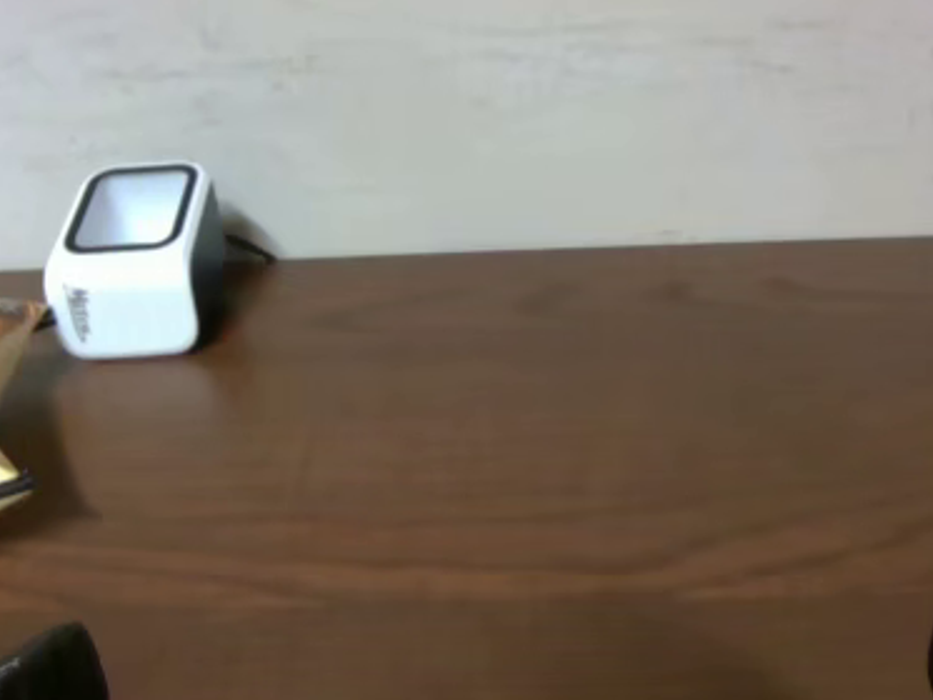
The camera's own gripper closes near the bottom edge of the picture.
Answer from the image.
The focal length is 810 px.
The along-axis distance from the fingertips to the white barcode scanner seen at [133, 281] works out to 38 centimeters.
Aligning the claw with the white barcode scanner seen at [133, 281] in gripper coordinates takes 21 centimeters left and 7 centimeters down.
